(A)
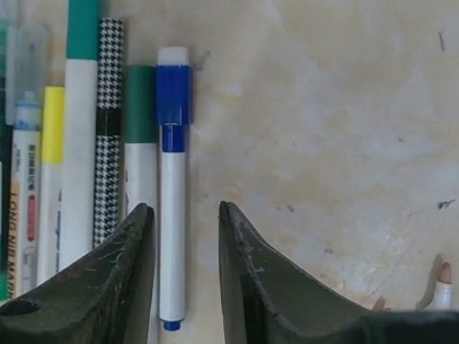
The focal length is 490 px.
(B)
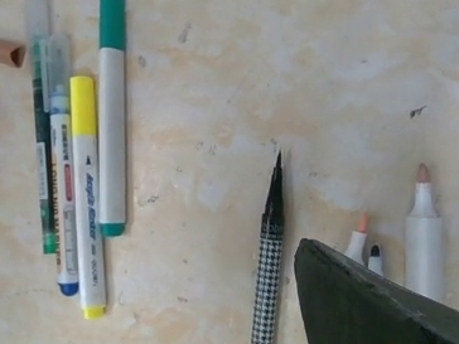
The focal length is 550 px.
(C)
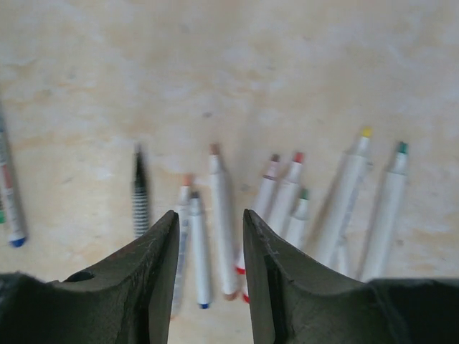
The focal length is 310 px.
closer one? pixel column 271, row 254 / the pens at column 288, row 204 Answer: pixel column 271, row 254
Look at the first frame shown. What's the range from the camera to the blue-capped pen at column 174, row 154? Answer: approximately 186mm
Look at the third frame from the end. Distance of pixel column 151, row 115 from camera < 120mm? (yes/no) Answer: no
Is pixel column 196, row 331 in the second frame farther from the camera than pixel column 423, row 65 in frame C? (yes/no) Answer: yes
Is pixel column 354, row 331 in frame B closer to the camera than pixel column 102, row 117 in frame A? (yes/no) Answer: yes
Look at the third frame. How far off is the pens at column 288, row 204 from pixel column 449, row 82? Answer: approximately 126mm
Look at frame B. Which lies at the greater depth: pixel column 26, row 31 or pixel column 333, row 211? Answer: pixel column 26, row 31
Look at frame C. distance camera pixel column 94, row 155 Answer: approximately 233mm
